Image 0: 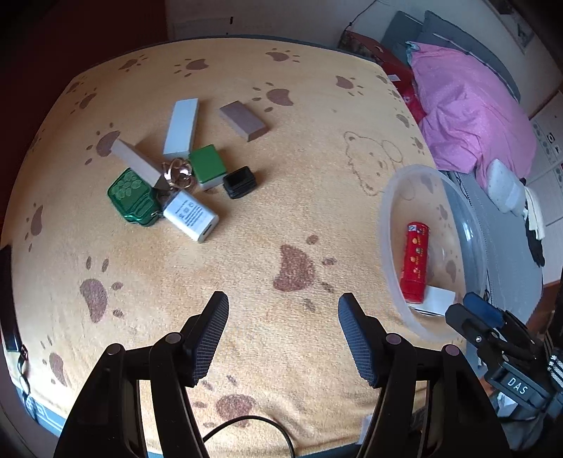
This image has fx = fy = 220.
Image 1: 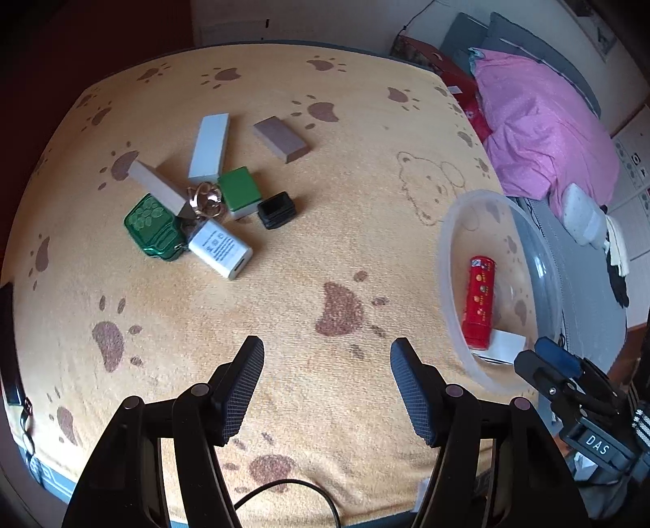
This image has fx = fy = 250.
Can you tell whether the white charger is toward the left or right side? left
